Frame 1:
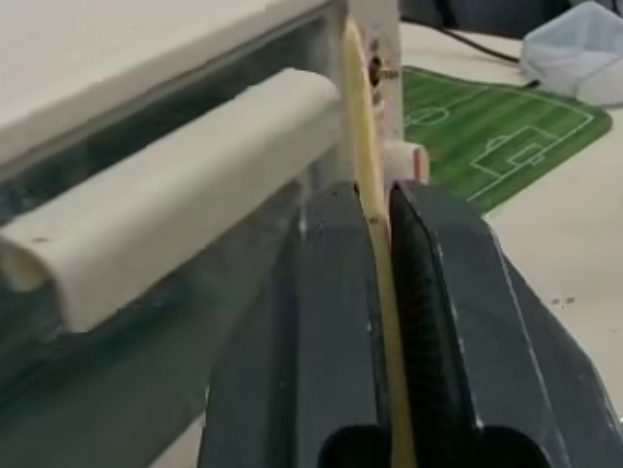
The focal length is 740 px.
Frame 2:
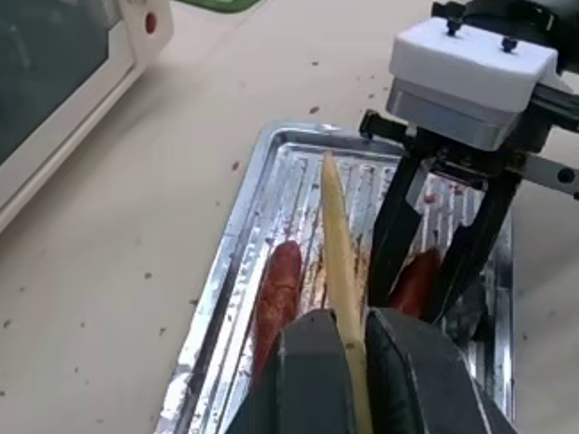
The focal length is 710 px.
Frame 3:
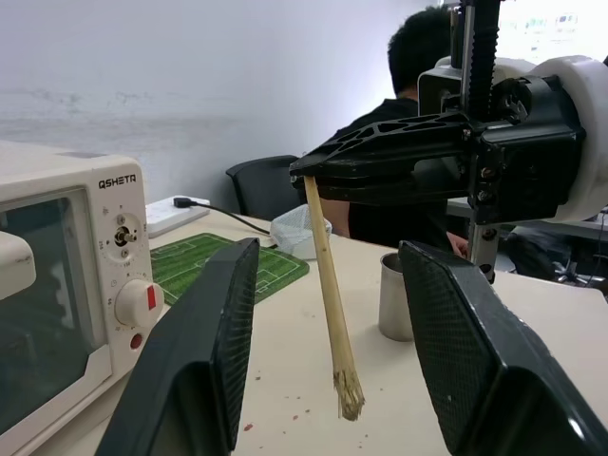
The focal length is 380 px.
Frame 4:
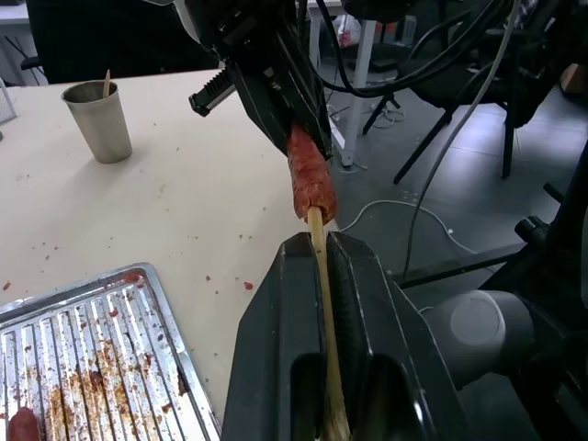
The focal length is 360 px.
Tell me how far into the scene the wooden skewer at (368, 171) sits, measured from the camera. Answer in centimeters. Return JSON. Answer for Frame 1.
{"answer_cm": 10.2}
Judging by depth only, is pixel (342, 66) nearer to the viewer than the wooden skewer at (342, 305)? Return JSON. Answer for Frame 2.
{"answer": false}
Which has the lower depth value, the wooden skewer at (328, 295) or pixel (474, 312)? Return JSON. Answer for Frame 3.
{"answer": "pixel (474, 312)"}
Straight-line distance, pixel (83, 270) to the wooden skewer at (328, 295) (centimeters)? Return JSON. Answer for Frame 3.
{"answer_cm": 21.6}
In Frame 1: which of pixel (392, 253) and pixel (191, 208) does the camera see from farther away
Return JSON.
{"answer": "pixel (191, 208)"}
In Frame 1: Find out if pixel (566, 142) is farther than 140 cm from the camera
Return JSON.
{"answer": false}
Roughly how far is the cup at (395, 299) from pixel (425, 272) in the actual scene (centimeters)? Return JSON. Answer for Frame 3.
{"answer_cm": 32.2}
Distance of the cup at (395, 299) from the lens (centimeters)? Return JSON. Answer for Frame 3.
{"answer_cm": 39.3}
